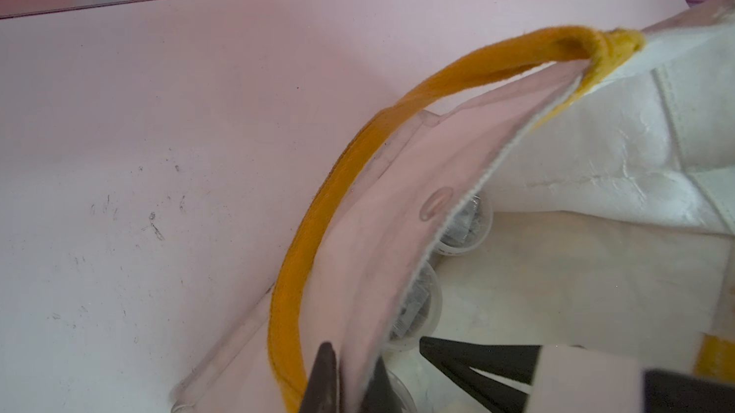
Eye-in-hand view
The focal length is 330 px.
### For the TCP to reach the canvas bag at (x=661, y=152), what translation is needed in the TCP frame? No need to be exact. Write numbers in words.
Eighteen centimetres right, two centimetres up and ten centimetres forward

